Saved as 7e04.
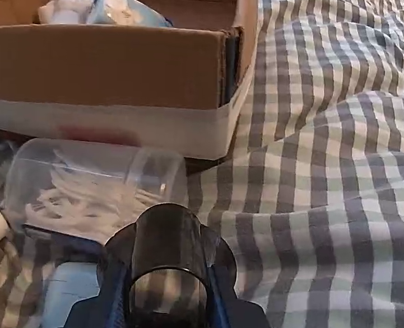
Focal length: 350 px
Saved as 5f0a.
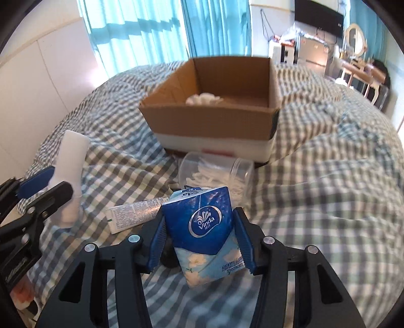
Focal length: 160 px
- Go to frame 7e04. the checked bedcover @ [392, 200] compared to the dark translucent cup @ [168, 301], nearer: the dark translucent cup
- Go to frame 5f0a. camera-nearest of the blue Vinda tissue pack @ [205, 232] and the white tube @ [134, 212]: the blue Vinda tissue pack
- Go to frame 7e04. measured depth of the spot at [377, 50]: 29.8 cm
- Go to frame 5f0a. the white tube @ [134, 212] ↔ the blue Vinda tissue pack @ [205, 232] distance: 11.2 cm
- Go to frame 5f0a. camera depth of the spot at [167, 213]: 10.1 cm
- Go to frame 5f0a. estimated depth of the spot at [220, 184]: 19.9 cm
